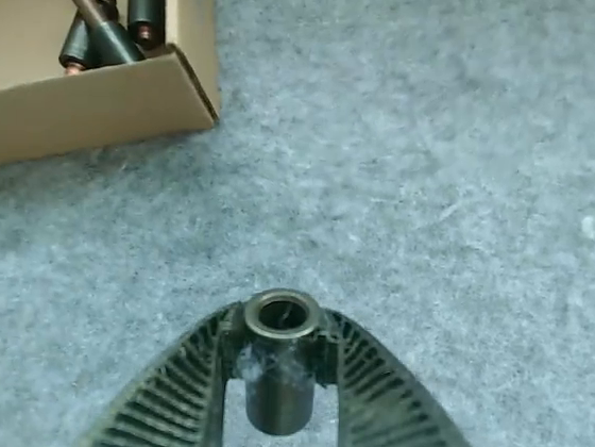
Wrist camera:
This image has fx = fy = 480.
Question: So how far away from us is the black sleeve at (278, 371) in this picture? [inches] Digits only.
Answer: 4.3

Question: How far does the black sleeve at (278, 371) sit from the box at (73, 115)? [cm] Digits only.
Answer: 16.2

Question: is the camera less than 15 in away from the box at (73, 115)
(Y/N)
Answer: Y

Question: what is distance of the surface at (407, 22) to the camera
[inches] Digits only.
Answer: 9.3

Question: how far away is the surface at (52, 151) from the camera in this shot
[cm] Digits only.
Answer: 23.8

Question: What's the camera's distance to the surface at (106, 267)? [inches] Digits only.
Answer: 8.4

